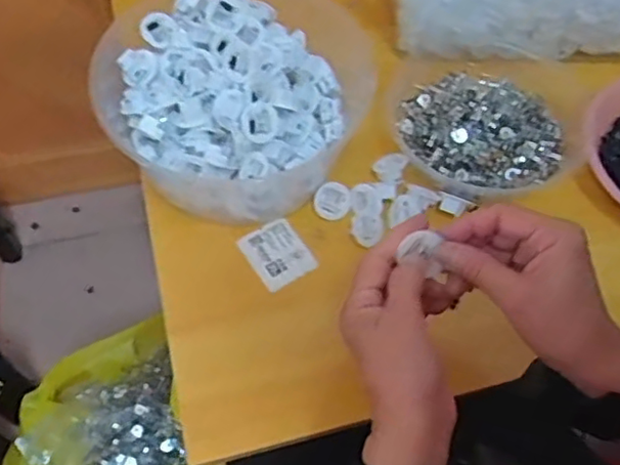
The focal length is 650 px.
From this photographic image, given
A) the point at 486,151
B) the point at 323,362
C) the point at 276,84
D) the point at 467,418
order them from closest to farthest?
the point at 467,418 < the point at 323,362 < the point at 276,84 < the point at 486,151

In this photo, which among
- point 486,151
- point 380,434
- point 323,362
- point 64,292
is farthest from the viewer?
point 64,292

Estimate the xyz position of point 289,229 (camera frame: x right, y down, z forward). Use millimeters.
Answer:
(-19, -2, 572)

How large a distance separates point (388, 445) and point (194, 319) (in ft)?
0.688

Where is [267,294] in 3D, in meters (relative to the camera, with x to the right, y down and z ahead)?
(-0.035, 0.051, 0.528)

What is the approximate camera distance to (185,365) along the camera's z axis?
0.488 metres

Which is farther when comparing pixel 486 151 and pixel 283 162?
pixel 486 151

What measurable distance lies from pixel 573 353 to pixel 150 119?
1.221 feet

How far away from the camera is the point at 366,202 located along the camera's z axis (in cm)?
57.5

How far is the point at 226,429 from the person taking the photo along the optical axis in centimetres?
47.1

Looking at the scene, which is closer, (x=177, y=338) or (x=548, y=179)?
(x=177, y=338)

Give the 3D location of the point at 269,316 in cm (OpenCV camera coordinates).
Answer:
(-3.2, 6.6, 50.9)

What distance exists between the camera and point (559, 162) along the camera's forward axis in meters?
0.602

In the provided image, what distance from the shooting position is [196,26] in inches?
22.19

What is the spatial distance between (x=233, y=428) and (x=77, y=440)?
41.8 cm

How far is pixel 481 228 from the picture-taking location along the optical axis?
1.361 feet

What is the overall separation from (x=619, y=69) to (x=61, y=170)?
859mm

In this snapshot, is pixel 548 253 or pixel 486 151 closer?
pixel 548 253

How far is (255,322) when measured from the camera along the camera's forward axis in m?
0.505

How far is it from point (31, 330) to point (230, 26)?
0.713 m

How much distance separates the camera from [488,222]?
41.2cm

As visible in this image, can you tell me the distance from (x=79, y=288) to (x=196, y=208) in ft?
2.046

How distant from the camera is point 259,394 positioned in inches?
18.88
